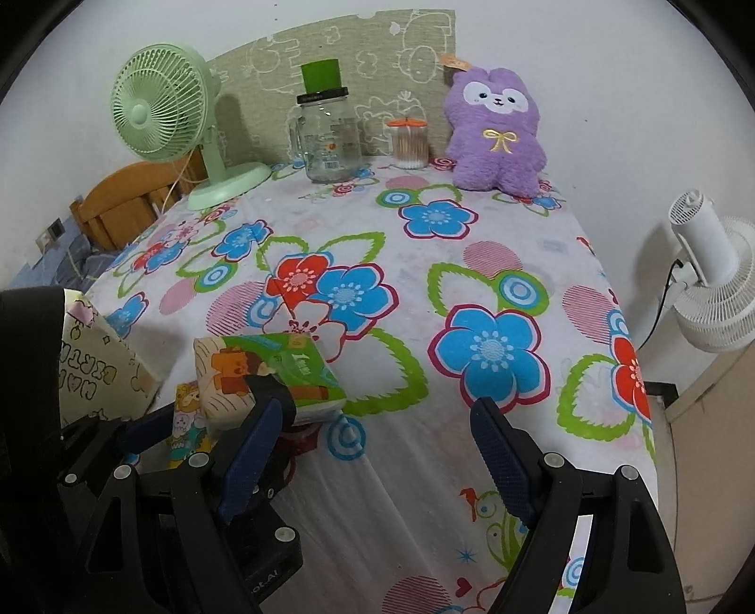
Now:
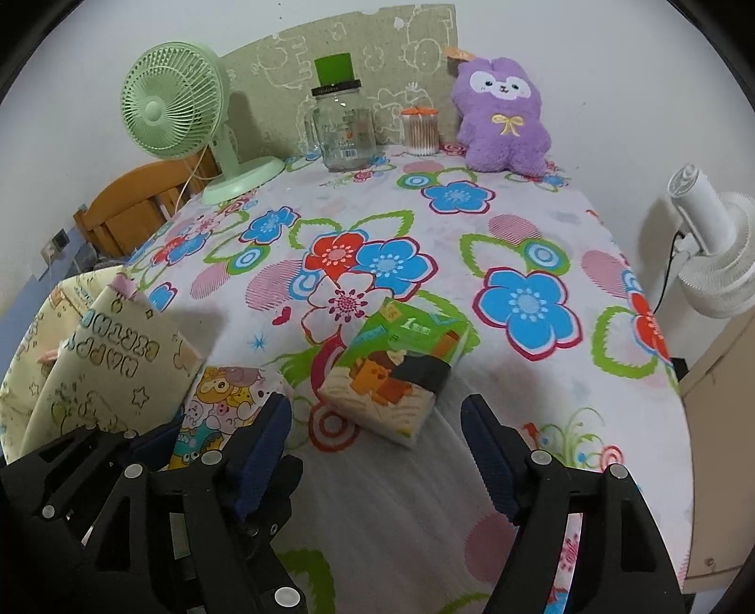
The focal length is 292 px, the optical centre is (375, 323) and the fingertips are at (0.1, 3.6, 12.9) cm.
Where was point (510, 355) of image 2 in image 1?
[460, 411]
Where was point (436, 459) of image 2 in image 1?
[362, 514]
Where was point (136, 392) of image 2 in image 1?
[95, 413]
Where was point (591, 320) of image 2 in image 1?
[563, 371]
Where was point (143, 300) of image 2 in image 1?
[101, 325]
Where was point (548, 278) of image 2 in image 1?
[521, 319]
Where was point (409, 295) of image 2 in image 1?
[362, 333]
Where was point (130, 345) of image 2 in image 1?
[88, 370]
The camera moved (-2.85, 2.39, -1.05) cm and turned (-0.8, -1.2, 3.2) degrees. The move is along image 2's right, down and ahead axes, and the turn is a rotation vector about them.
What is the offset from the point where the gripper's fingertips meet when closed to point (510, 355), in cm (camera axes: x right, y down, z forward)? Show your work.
Same point in image 1: (460, 411)
Lens distortion: small
Without the rotation = (460, 411) rotated by (0.8, 1.2, -3.2) degrees = (471, 402)
Parallax in y = 402 - 355 = 47 px
Pixels from centre = 402 - 323 = 79 px
Depth = (focal length * move down - pixels from centre * move ahead) / parallax = (292 * 2.39 - 79 * (-1.05)) / 47 = (697.88 - (-82.95)) / 47 = 780.83 / 47 = 16.6 cm
Right of the camera ~ 8.4 cm
Down from the camera ~ 2.0 cm
Offset = (right, down, depth) - fingertips = (8.4, 2.0, 16.6) - (0.1, 3.6, 12.9) = (8.3, -1.6, 3.7) cm
If I closed now, would that point be between the fingertips? no
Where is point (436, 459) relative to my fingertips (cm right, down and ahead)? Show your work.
Same point in image 1: (362, 514)
Lens distortion: too large to triangulate
Depth ~ 13.1 cm
Right of the camera ~ 3.0 cm
Down from the camera ~ 6.7 cm
Offset = (right, down, depth) - fingertips = (3.0, 6.7, 13.1) - (0.1, 3.6, 12.9) = (2.9, 3.1, 0.2) cm
If I closed now, would that point be between the fingertips? no
